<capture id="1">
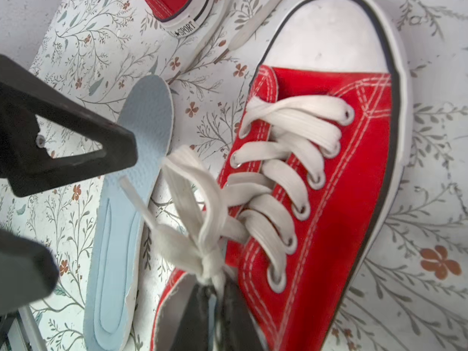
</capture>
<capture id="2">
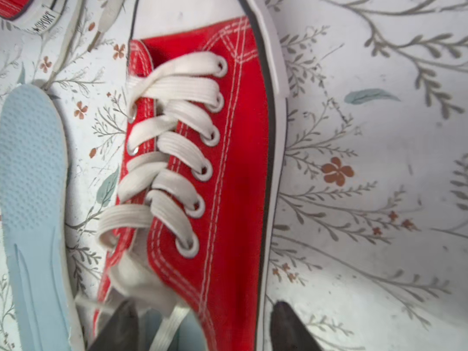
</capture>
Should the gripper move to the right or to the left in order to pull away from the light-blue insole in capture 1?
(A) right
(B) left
A

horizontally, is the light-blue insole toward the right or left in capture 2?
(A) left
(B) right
A

